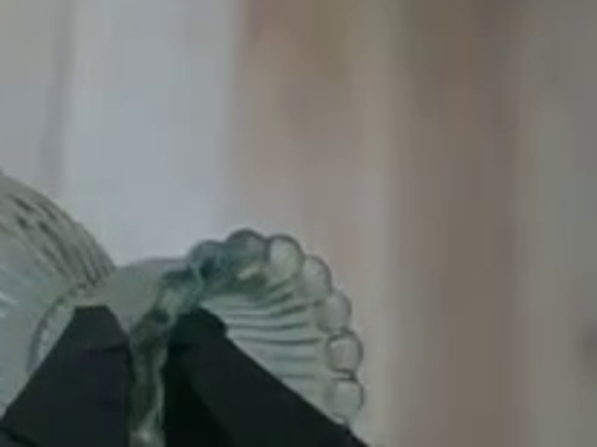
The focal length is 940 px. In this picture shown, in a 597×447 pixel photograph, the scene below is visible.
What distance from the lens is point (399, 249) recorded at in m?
0.257

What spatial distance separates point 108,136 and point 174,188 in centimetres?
2.1

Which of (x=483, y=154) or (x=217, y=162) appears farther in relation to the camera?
(x=483, y=154)

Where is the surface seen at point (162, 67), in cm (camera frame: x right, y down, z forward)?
(-3.5, -4.1, 24.3)

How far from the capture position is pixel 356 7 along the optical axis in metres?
0.269

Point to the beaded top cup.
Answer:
(286, 330)

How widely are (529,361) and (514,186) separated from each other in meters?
0.047

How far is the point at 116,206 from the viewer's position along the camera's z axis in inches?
9.09

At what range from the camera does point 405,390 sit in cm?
25.0

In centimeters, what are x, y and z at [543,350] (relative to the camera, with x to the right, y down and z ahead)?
(6.0, 3.2, 26.6)

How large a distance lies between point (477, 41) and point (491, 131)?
0.085ft

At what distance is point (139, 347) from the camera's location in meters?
0.093

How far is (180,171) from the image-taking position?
23.9 centimetres

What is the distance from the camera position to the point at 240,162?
0.807ft

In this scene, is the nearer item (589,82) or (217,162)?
(217,162)

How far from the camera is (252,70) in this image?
0.253 metres

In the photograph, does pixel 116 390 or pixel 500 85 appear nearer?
pixel 116 390

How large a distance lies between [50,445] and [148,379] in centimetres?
2.1
